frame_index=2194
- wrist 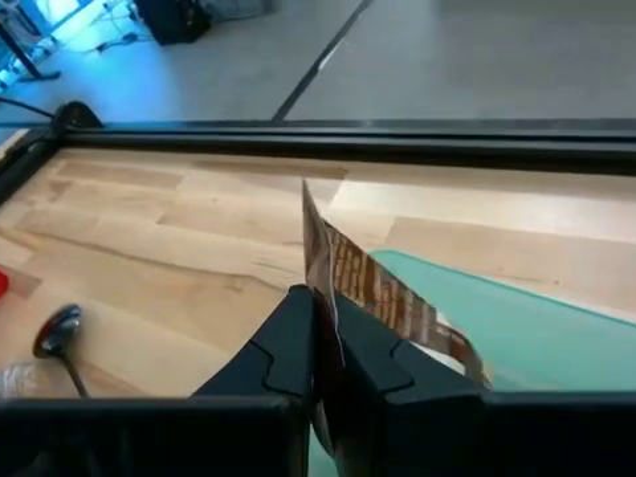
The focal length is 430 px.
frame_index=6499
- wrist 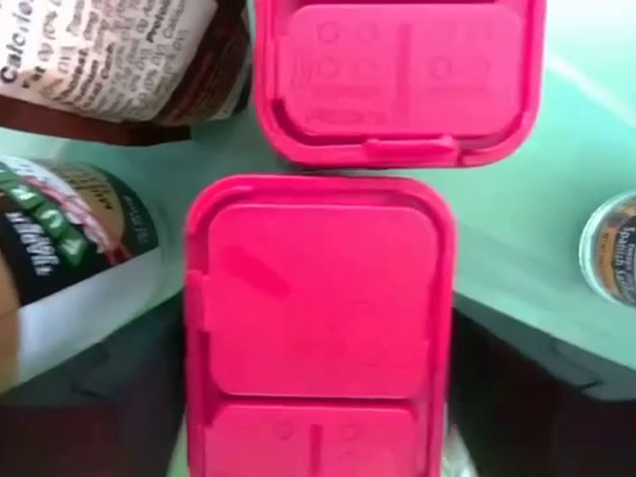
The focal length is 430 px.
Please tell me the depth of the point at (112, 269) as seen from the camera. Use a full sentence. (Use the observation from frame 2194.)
The camera's distance to the point at (112, 269) comes out to 367 millimeters.

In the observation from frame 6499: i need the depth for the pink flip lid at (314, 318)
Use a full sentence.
The camera's distance to the pink flip lid at (314, 318) comes out to 74 millimeters.

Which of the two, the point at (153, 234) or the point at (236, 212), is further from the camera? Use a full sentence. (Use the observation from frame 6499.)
Comparing the point at (236, 212) and the point at (153, 234), the more distant object is the point at (153, 234).

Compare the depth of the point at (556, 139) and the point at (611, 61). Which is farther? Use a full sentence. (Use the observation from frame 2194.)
From the camera's viewpoint, the farther of the point at (556, 139) and the point at (611, 61) is the point at (611, 61).

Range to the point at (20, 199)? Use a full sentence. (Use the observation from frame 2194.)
The z-distance from the camera to the point at (20, 199) is 518 millimeters.

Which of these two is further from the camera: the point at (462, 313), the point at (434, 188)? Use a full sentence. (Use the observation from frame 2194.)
Given the point at (462, 313) and the point at (434, 188), the farther one from the lens is the point at (434, 188).

